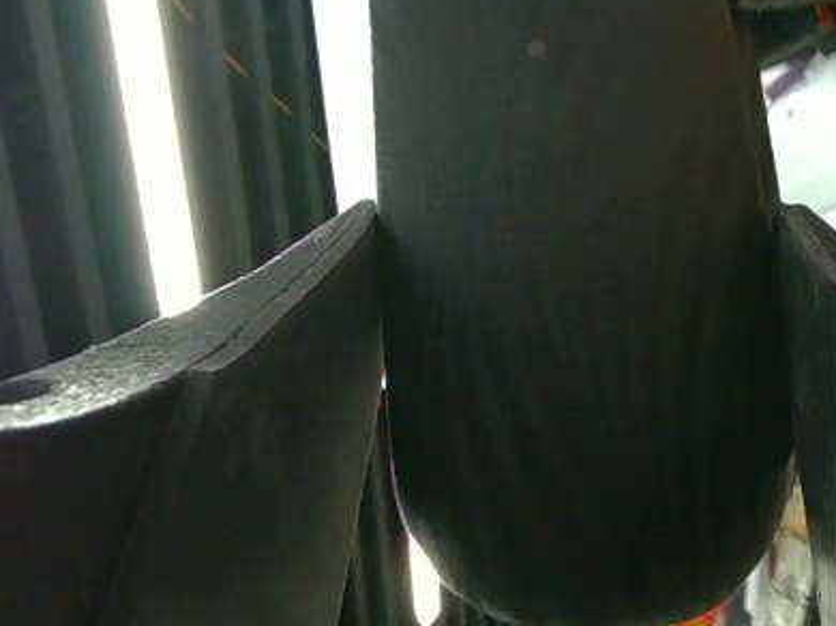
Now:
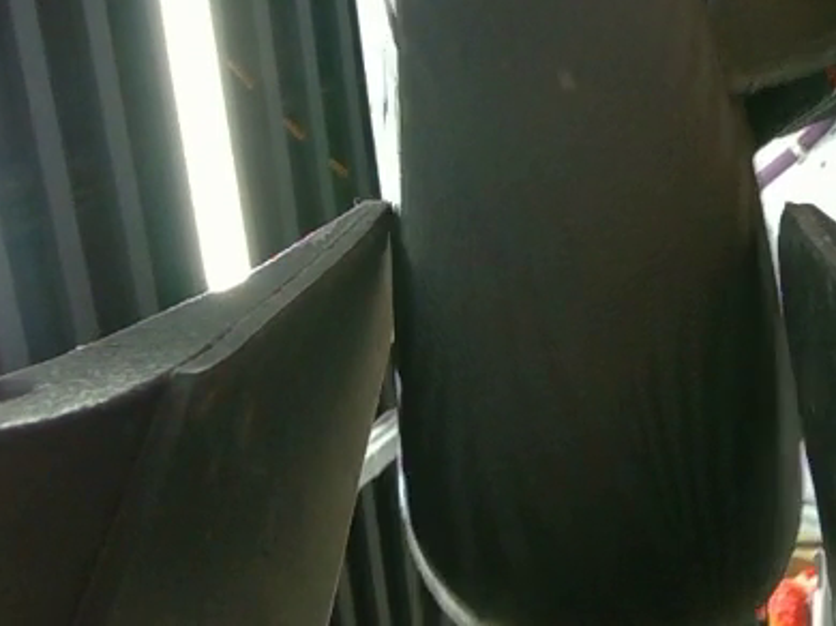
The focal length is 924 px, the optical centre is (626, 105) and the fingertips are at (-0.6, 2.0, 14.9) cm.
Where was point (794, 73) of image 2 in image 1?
out of view
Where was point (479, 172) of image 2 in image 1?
[463, 130]
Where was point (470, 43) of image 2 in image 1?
out of view
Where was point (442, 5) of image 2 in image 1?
out of view
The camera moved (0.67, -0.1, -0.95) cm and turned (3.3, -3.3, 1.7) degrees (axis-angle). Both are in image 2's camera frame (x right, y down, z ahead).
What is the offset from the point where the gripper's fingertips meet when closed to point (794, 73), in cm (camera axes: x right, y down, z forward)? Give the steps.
In image 1: out of view, so can't triangulate
Estimated depth: about 19.4 cm
Right of the camera = (x - centre x) * depth / focal length = (794 - 626) * 19.4 / 924 = 3.5 cm
Down from the camera = (y - centre y) * depth / focal length = (73 - 105) * 19.4 / 924 = -0.7 cm
Offset = (right, down, depth) - fingertips = (3.5, -0.7, 19.4) - (-0.6, 2.0, 14.9) = (4.1, -2.7, 4.5) cm
Between the fingers? no
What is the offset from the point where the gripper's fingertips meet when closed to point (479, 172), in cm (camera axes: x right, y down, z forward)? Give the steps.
In image 1: (463, 130)
Lens distortion: small
Corrected for the turn = (463, 130) rotated by (-3.3, 3.3, -1.7) degrees = (519, 187)
Shift in x = 519 - 479 = 40 px
Pixels from centre = 519 - 626 = -107 px
Depth = (focal length * move right - pixels from centre * move ahead) / shift = (924 * 0.67 - (-107) * (-0.95)) / 40 = (619.08 - 101.65) / 40 = 517.43 / 40 = 12.9 cm
Right of the camera = (x - centre x) * depth / focal length = (479 - 626) * 12.9 / 924 = -2.1 cm
Down from the camera = (y - centre y) * depth / focal length = (172 - 105) * 12.9 / 924 = 0.9 cm
Offset = (right, down, depth) - fingertips = (-2.1, 0.9, 12.9) - (-0.6, 2.0, 14.9) = (-1.5, -1.1, -2.0) cm
Between the fingers? no
